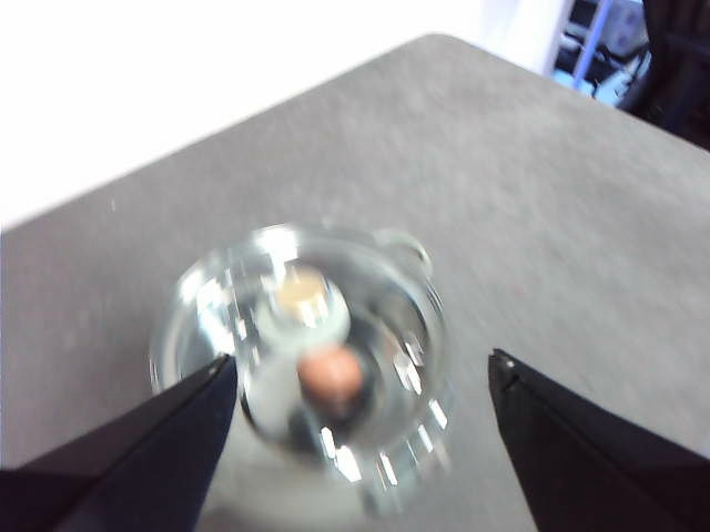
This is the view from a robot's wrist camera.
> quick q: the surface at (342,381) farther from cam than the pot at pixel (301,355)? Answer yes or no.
yes
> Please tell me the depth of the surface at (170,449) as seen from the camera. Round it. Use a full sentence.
Measured from the camera, the surface at (170,449) is 4 inches away.
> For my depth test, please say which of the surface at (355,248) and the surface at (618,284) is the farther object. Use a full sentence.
Of the surface at (355,248) and the surface at (618,284), the one farther from the camera is the surface at (618,284).
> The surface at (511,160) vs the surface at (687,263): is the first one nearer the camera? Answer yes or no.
no
